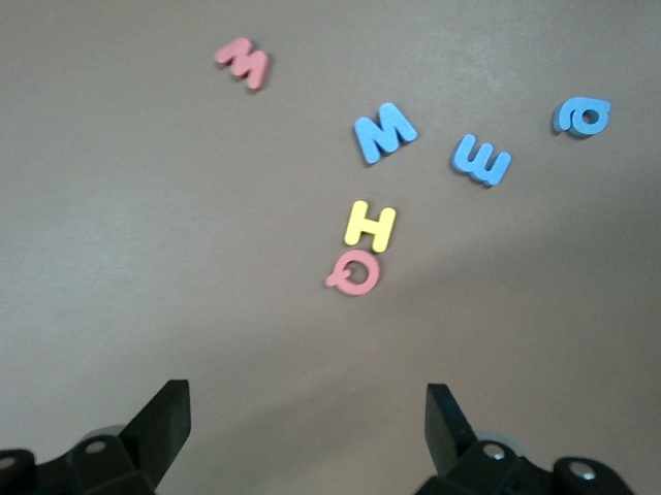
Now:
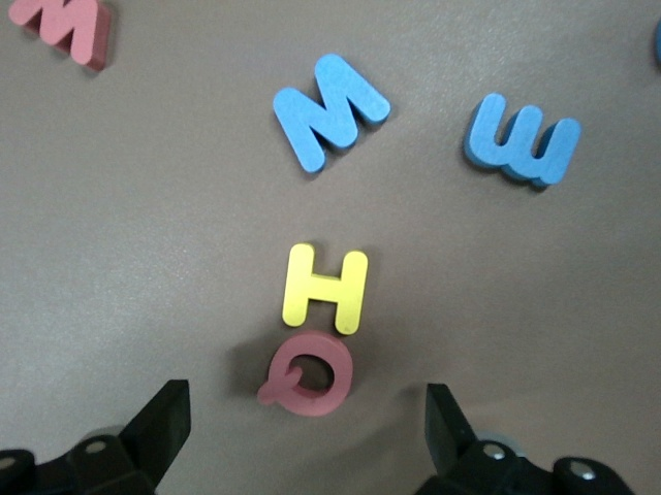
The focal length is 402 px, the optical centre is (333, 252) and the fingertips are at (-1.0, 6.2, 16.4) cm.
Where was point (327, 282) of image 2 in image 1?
[371, 222]
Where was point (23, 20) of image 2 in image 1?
[222, 60]
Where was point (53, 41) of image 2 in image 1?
[237, 74]
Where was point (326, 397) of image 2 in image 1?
[363, 285]
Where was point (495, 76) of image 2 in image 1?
[472, 125]
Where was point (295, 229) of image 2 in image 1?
[357, 193]
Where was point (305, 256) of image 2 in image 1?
[361, 207]
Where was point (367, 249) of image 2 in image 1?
[394, 207]
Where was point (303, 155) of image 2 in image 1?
[367, 153]
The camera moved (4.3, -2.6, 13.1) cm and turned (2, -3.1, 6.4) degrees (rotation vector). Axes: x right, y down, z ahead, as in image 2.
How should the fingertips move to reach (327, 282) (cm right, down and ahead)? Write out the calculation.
Match in image 1: (371, 222)
Lens distortion: small
Corrected for the turn = (371, 222) rotated by (-2, 3.1, -6.4) degrees = (390, 231)
Disparity in x = 390 - 327 = 63 px
Pixels from centre = 390 - 333 = 57 px
Depth = (focal length * move right - pixels from centre * move ahead) / disparity = (402 * 4.3 - 57 * 13.1) / 63 = (1728.6 - 746.7) / 63 = 981.9 / 63 = 15.6 cm
Right of the camera = (x - centre x) * depth / focal length = (327 - 333) * 15.6 / 402 = -0.2 cm
Down from the camera = (y - centre y) * depth / focal length = (282 - 252) * 15.6 / 402 = 1.2 cm
Offset = (right, down, depth) - fingertips = (-0.2, 1.2, 15.6) - (-1.0, 6.2, 16.4) = (0.8, -5.0, -0.8) cm
Would the fingertips close on that exact spot? no
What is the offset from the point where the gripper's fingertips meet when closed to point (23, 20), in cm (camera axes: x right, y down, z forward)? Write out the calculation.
Match in image 1: (222, 60)
Lens distortion: small
Corrected for the turn = (222, 60) rotated by (-2, 3.1, -6.4) degrees = (227, 91)
Disparity in x = 227 - 23 = 204 px
Pixels from centre = 227 - 333 = -106 px
Depth = (focal length * move right - pixels from centre * move ahead) / disparity = (402 * 4.3 - (-106) * 13.1) / 204 = (1728.6 - (-1388.6)) / 204 = 3117.2 / 204 = 15.3 cm
Right of the camera = (x - centre x) * depth / focal length = (23 - 333) * 15.3 / 402 = -11.8 cm
Down from the camera = (y - centre y) * depth / focal length = (20 - 252) * 15.3 / 402 = -8.8 cm
Offset = (right, down, depth) - fingertips = (-11.8, -8.8, 15.3) - (-1.0, 6.2, 16.4) = (-10.8, -15.0, -1.1) cm
Would the fingertips close on that exact spot? no
